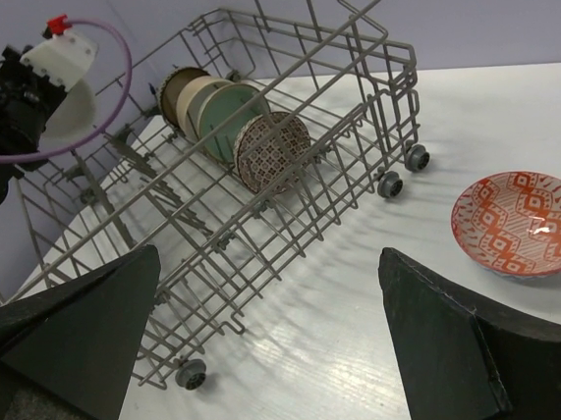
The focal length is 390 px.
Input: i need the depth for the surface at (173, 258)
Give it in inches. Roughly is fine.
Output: 22 in
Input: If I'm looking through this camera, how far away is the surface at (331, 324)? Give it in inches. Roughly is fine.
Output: 17 in
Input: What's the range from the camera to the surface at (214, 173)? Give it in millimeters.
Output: 637 mm
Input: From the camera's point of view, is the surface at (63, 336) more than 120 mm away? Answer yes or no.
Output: no
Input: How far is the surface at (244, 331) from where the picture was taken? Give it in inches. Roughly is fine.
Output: 18 in
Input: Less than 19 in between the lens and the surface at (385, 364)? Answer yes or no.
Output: yes
